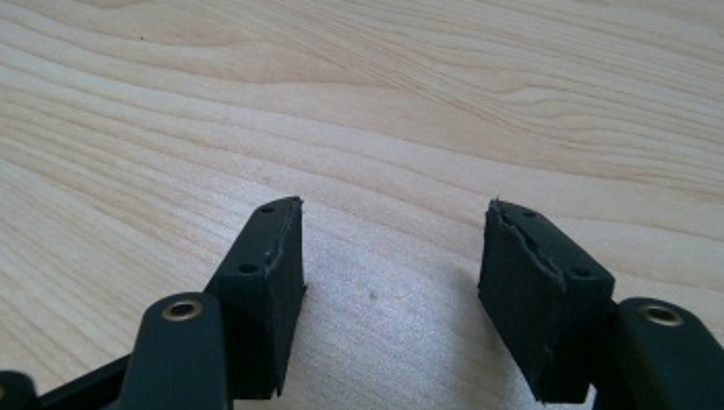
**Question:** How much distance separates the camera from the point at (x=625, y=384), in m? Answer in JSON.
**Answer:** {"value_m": 0.063}

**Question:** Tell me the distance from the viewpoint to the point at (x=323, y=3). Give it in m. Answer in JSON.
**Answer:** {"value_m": 0.180}

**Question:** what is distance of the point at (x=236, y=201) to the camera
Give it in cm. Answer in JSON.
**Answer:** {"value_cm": 12.3}

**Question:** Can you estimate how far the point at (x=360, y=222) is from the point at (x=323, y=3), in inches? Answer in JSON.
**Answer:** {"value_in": 4.1}

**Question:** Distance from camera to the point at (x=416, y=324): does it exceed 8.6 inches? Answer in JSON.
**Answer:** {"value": false}

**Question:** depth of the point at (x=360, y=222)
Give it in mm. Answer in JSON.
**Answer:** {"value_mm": 121}

